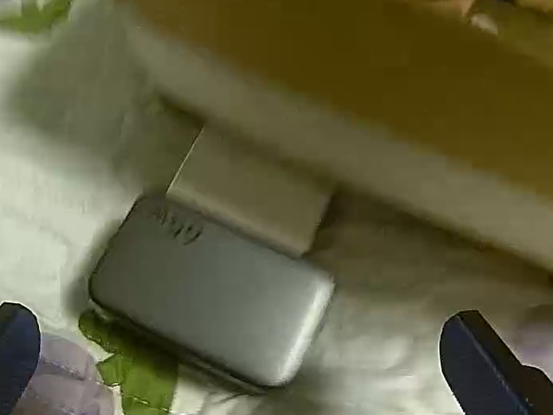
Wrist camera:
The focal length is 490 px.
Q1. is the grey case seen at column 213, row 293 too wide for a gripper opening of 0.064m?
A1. nope

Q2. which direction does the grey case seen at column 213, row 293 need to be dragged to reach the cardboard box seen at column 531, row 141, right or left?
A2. right

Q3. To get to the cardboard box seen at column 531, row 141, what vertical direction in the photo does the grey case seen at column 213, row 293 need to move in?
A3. up

